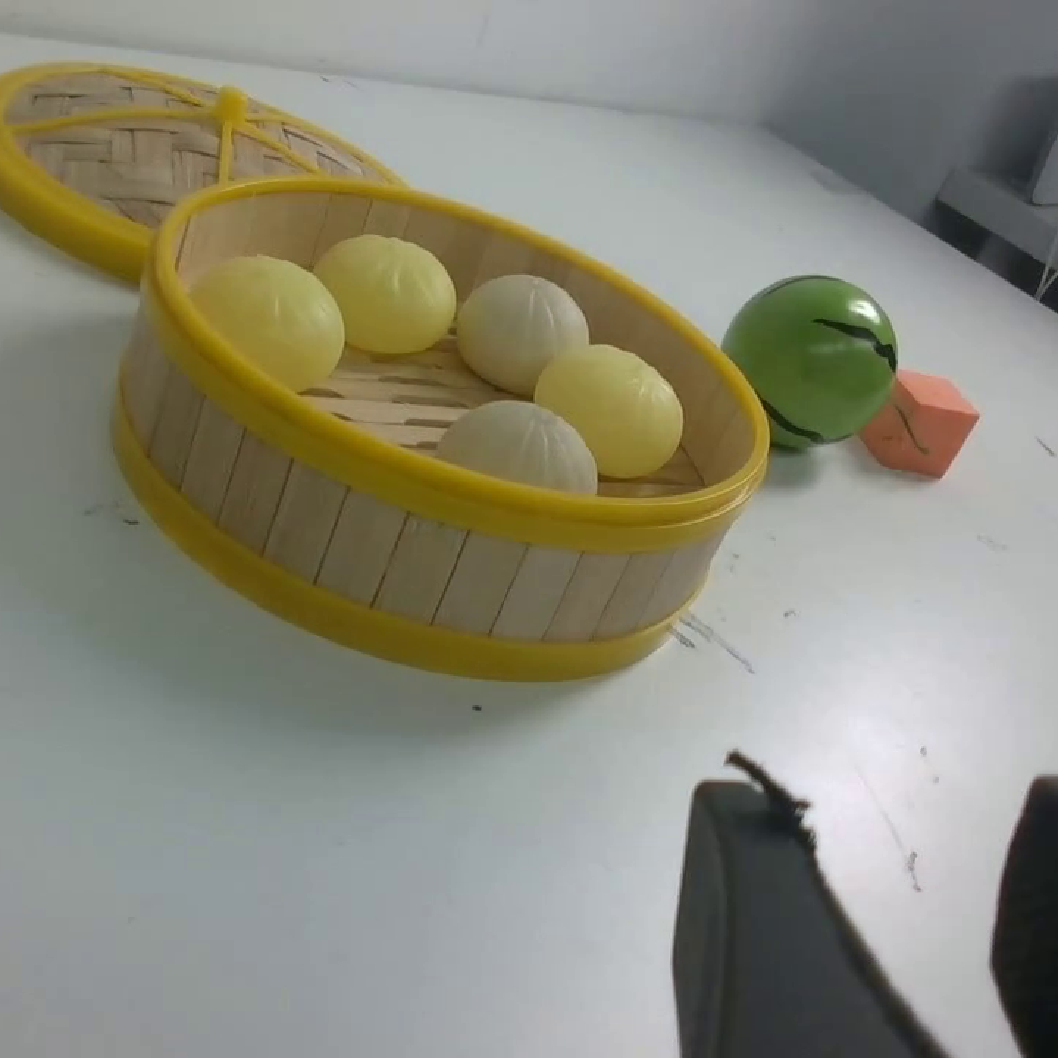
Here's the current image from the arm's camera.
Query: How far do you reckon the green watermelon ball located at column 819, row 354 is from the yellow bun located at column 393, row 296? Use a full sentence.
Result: The distance of the green watermelon ball located at column 819, row 354 from the yellow bun located at column 393, row 296 is about 7.8 inches.
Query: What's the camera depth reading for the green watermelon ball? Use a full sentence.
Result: The camera sees the green watermelon ball at a depth of 22.2 inches.
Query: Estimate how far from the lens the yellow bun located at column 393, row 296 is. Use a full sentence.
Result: The camera's distance to the yellow bun located at column 393, row 296 comes out to 19.0 inches.
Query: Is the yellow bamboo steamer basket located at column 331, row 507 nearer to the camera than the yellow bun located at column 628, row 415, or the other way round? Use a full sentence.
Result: The nearer to the camera, of the yellow bun located at column 628, row 415 and the yellow bamboo steamer basket located at column 331, row 507, is the yellow bamboo steamer basket.
